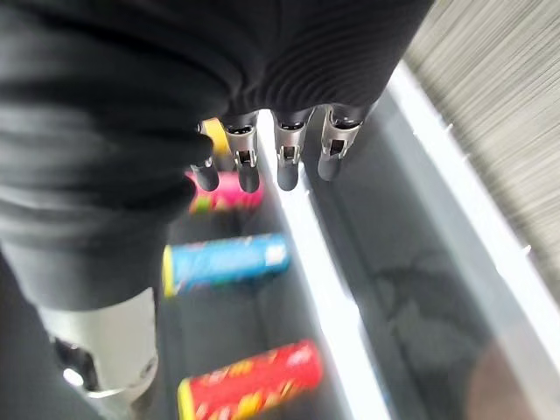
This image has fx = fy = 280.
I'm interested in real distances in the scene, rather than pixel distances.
Question: what is distance between the spot at (243, 321) and the spot at (181, 182)
Answer: Approx. 57.2 cm

Question: camera to the spot at (342, 55) distance pls
Answer: Approx. 6.8 cm

Question: Is the spot at (320, 75) more in the foreground than the spot at (243, 321)? True or false?
Answer: True

